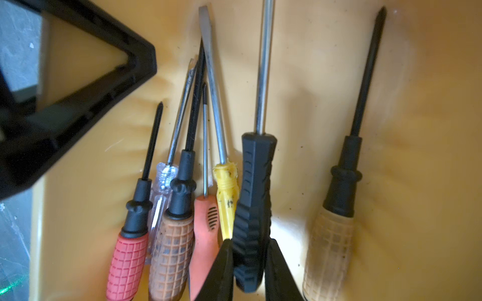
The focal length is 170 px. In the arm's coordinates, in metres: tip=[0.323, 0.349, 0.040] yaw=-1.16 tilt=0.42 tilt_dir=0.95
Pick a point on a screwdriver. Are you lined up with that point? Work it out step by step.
Screwdriver: pixel (328, 255)
Where the gripper would land: (252, 222)
Offset right in the image ≈ 0.047 m
Offset up in the image ≈ -0.005 m
Image right, in the arm's axes = (cos(yaw), sin(yaw)) = (cos(-1.16), sin(-1.16)) = (0.399, -0.917)
Image up, in the arm's axes = (-sin(yaw), cos(yaw)) = (0.917, 0.399)
Move = offset right · image right + offset up · image up = 0.047 · (0.399, -0.917) + (-0.005) · (0.917, 0.399) = (0.014, -0.045) m
New position = tip + move = (0.323, 0.349) + (0.014, -0.045) = (0.337, 0.304) m
Distance to move = √(0.014² + (-0.045)²) = 0.047 m
Lined up (within 0.02 m)? 0.047 ≥ 0.02, so no
